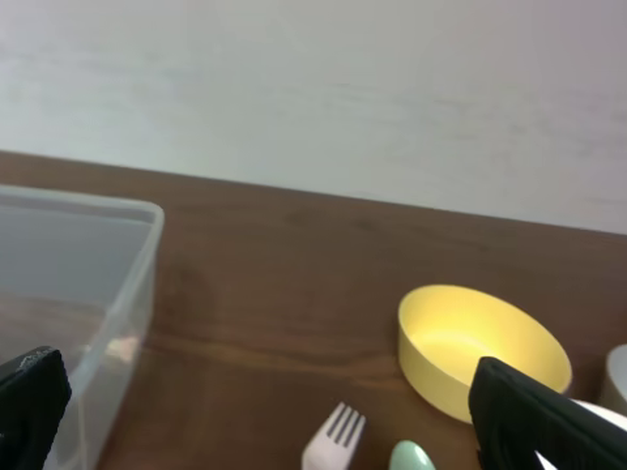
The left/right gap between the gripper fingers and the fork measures 0.054 m right.
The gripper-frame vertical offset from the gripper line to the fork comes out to 0.168 m down.
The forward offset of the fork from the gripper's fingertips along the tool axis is 0.138 m.
